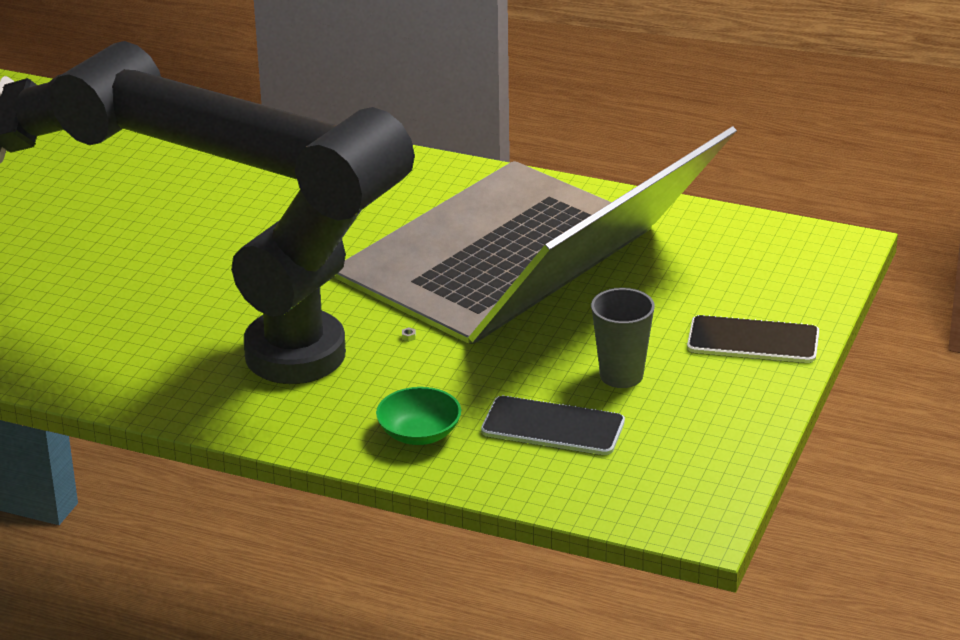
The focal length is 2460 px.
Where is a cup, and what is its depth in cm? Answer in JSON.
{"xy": [622, 335], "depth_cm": 279.1}
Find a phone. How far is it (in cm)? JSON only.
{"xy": [753, 339], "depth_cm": 290.6}
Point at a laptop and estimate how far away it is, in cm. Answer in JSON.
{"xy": [501, 236], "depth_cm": 309.9}
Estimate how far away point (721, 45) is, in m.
5.17
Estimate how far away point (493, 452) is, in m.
2.74
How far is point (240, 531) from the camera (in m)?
3.84
